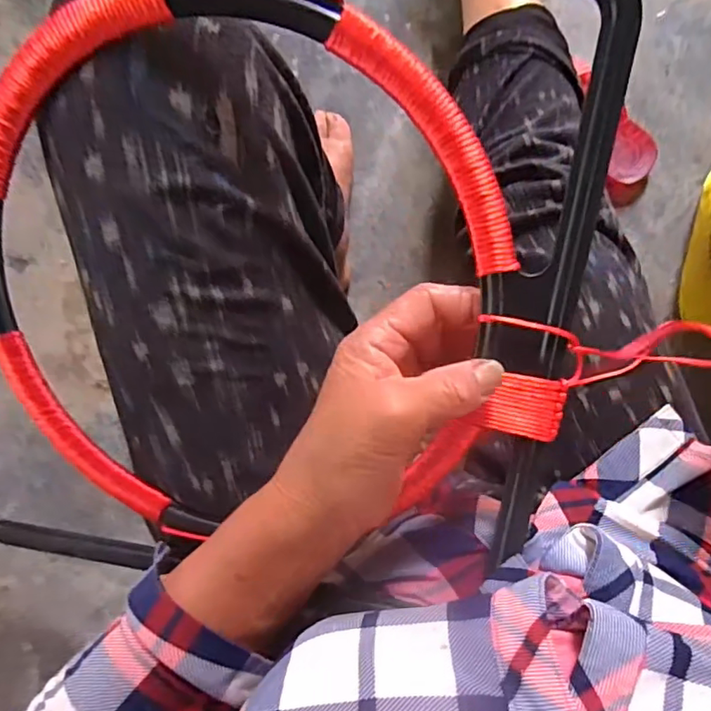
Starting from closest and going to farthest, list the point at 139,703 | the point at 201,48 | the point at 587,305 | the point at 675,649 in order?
the point at 675,649
the point at 139,703
the point at 201,48
the point at 587,305

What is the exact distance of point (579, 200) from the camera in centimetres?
25.6

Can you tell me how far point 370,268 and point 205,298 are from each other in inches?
18.66

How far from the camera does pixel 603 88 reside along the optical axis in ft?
0.809

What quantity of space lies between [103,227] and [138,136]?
0.045m

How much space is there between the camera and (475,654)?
0.217 metres

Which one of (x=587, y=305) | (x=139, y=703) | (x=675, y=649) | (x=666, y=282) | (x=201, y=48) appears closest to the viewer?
(x=675, y=649)

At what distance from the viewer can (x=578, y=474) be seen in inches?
13.56

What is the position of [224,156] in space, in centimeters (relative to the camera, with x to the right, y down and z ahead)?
(-5.8, -9.0, 29.0)

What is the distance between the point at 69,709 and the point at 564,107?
0.590 metres

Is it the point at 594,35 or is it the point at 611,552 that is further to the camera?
the point at 594,35

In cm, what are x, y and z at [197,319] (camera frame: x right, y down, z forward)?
(-7.6, -1.5, 29.4)

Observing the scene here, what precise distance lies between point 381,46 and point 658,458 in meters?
0.277

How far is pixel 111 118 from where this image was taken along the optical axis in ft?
0.932

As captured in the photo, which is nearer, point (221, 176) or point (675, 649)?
point (675, 649)

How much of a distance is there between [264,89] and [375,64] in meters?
0.074

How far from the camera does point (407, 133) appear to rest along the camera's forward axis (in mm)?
749

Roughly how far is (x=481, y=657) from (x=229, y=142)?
0.263 metres

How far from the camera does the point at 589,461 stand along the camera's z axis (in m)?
0.346

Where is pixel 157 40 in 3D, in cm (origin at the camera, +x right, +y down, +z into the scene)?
(-8.4, -13.5, 28.3)

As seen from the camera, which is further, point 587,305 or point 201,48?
point 587,305

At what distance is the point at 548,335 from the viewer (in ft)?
0.880

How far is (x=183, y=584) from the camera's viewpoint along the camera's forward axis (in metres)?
0.264
